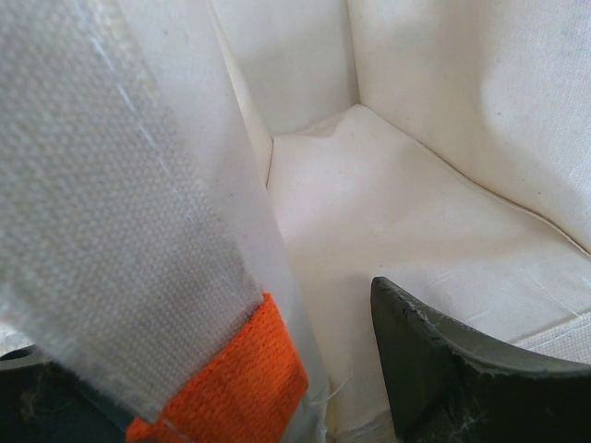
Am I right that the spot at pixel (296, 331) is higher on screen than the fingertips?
no

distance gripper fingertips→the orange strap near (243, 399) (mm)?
78

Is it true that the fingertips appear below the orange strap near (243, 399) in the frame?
no

